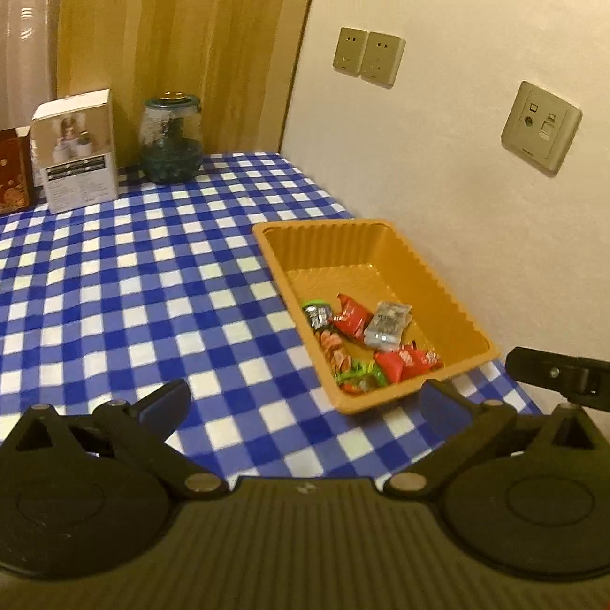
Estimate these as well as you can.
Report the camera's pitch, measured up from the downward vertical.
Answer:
46°
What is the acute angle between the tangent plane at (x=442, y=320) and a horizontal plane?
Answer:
76°
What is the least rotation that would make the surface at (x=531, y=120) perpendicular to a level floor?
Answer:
2°
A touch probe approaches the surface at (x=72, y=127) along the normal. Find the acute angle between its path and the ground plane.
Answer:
1°
